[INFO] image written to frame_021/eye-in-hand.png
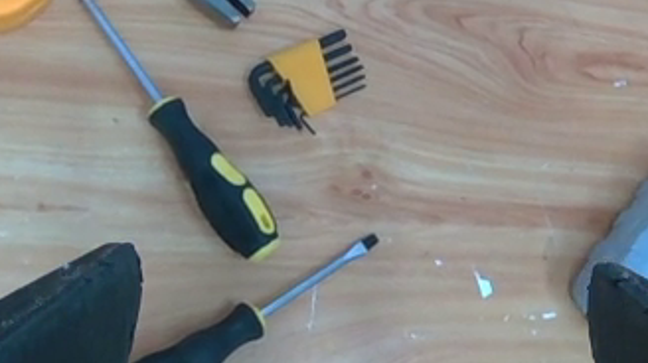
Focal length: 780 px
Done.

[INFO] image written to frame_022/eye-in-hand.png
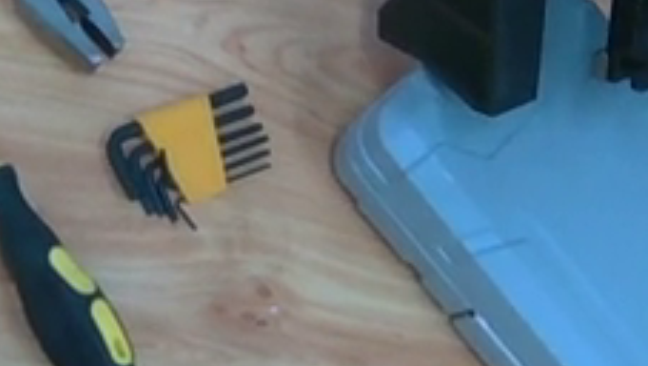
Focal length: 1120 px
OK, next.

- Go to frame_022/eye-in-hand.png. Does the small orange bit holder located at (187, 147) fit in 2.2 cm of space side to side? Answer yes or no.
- no
